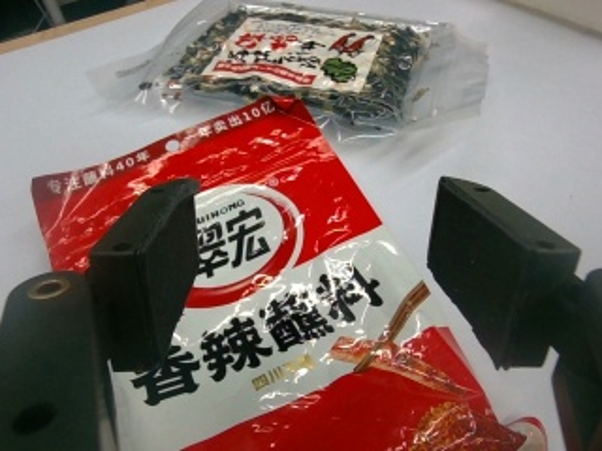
nearer item, the surface at (x=443, y=74) vs the surface at (x=49, y=267): The surface at (x=49, y=267)
depth at the surface at (x=418, y=147): 26.7 centimetres
measured depth of the surface at (x=140, y=312): 7.6 centimetres
